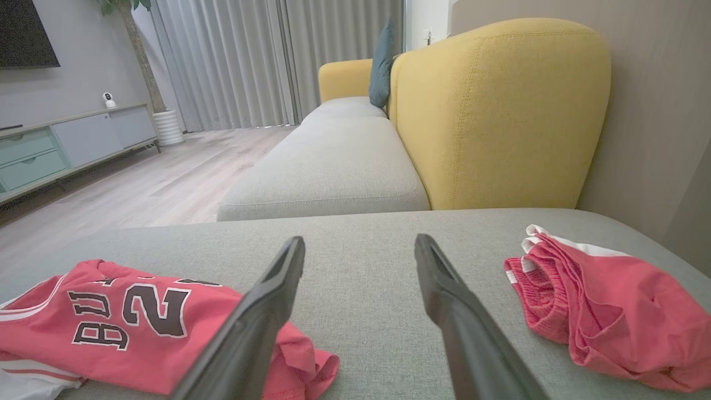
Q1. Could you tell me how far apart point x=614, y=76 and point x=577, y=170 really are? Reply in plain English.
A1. The distance separating point x=614, y=76 and point x=577, y=170 is roughly 18.8 centimeters.

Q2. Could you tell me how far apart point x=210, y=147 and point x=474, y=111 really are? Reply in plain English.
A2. The distance separating point x=210, y=147 and point x=474, y=111 is roughly 303.6 centimeters.

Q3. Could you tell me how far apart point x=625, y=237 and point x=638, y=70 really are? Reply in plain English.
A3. The distance separating point x=625, y=237 and point x=638, y=70 is roughly 31.3 centimeters.

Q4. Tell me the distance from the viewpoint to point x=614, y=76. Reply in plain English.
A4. The distance between the lens and point x=614, y=76 is 51.0 centimeters.

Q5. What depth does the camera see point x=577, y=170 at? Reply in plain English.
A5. Measured from the camera, point x=577, y=170 is 56.2 centimeters away.

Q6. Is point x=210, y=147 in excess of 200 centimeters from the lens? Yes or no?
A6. yes

